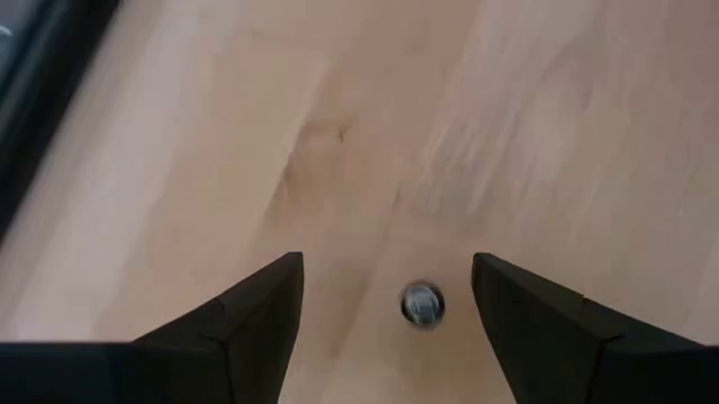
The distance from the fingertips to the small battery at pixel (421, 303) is 0.03 m.
